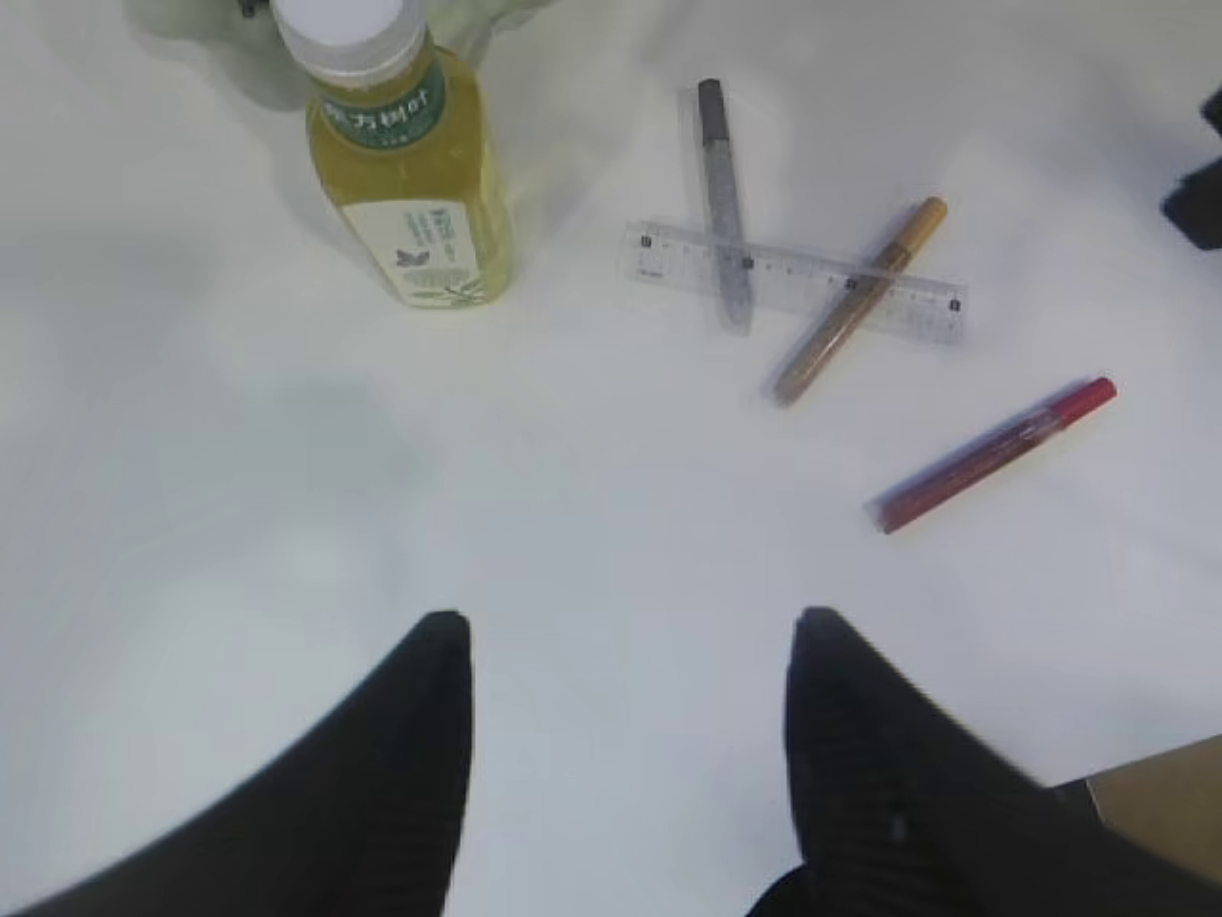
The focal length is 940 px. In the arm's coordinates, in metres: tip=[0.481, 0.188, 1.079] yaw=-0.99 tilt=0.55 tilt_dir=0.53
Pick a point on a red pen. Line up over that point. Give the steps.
Red pen: at (948, 478)
Where the gripper would land: (597, 620)
Error right in the picture ≈ 0.161 m
Error up in the picture ≈ 0.067 m
Picture right, in the arm's axes = (cos(yaw), sin(yaw)) = (cos(-0.99), sin(-0.99)) = (0.549, -0.836)
Picture up, in the arm's axes = (-sin(yaw), cos(yaw)) = (0.836, 0.549)
Move = error right × picture right + error up × picture up = 0.161 × (0.549, -0.836) + 0.067 × (0.836, 0.549) = (0.144, -0.098) m
New position = tip + move = (0.481, 0.188) + (0.144, -0.098) = (0.625, 0.090) m
Distance to move = √(0.144² + (-0.098)²) = 0.174 m
Lined up already (within 0.02 m)? 0.174 ≥ 0.02, so no
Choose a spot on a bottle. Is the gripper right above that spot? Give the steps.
Bottle: at (401, 148)
Where the gripper would land: (597, 620)
Error right in the picture ≈ -0.069 m
Error up in the picture ≈ 0.156 m
Picture right, in the arm's axes = (cos(yaw), sin(yaw)) = (cos(-0.99), sin(-0.99)) = (0.549, -0.836)
Picture up, in the arm's axes = (-sin(yaw), cos(yaw)) = (0.836, 0.549)
Move = error right × picture right + error up × picture up = -0.069 × (0.549, -0.836) + 0.156 × (0.836, 0.549) = (0.093, 0.143) m
New position = tip + move = (0.481, 0.188) + (0.093, 0.143) = (0.574, 0.331) m
Distance to move = √(0.093² + 0.143²) = 0.171 m
Lined up (within 0.02 m)? 0.171 ≥ 0.02, so no
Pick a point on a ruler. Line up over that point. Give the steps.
Ruler: at (669, 256)
Where the gripper would land: (597, 620)
Error right in the picture ≈ 0.033 m
Error up in the picture ≈ 0.176 m
Picture right, in the arm's axes = (cos(yaw), sin(yaw)) = (cos(-0.99), sin(-0.99)) = (0.549, -0.836)
Picture up, in the arm's axes = (-sin(yaw), cos(yaw)) = (0.836, 0.549)
Move = error right × picture right + error up × picture up = 0.033 × (0.549, -0.836) + 0.176 × (0.836, 0.549) = (0.165, 0.069) m
New position = tip + move = (0.481, 0.188) + (0.165, 0.069) = (0.646, 0.257) m
Distance to move = √(0.165² + 0.069²) = 0.179 m
Lined up already (within 0.02 m)? 0.179 ≥ 0.02, so no
